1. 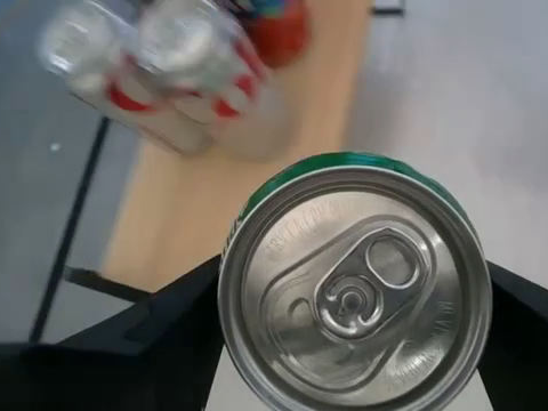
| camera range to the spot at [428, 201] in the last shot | 7.7 centimeters |
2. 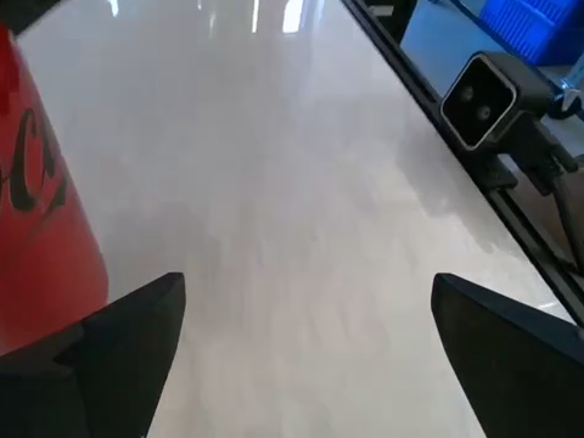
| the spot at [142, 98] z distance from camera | 24.3 centimeters |
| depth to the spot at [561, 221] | 23.1 centimeters |
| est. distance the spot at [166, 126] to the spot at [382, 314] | 16.1 centimeters |
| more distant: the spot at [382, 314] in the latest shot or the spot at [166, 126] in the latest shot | The spot at [166, 126] in the latest shot |
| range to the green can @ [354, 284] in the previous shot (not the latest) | 7.9 centimeters |
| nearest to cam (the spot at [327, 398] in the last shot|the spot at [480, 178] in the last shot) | The spot at [327, 398] in the last shot |
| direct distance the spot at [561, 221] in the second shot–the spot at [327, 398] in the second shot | 17.1 centimeters |
